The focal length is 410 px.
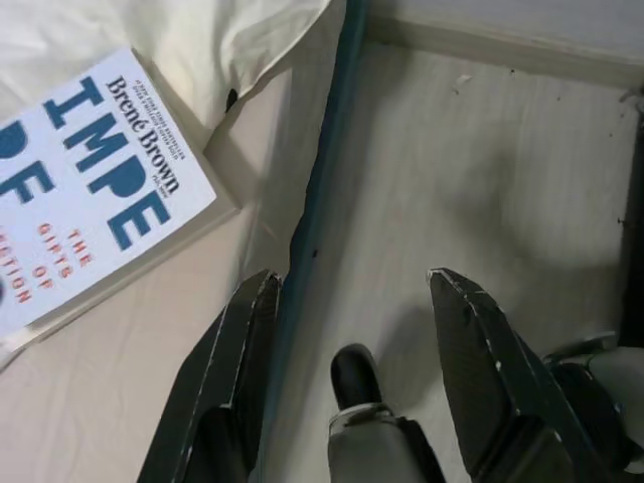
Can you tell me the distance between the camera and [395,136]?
744mm

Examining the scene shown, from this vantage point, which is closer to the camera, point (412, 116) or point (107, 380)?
point (107, 380)

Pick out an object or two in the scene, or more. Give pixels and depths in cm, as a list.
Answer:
- bed (132, 382): 32.6 cm
- book (96, 190): 28.4 cm

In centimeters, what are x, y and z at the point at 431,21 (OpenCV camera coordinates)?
(17.8, -37.5, 69.2)

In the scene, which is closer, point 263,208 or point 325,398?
point 263,208

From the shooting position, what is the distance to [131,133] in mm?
290

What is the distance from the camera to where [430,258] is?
2.339ft

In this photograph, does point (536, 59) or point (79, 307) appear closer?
point (79, 307)

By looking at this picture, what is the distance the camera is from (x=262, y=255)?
369 millimetres

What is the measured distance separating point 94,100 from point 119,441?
0.857ft

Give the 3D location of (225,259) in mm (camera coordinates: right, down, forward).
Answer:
(-82, 14, 334)

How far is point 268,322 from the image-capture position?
0.315 ft

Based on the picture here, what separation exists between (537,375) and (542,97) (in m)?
0.803

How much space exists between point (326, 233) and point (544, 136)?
42.7cm

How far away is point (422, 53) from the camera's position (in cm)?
75.9

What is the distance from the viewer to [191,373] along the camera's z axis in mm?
73

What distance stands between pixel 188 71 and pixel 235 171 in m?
0.080

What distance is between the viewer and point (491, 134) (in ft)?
2.409
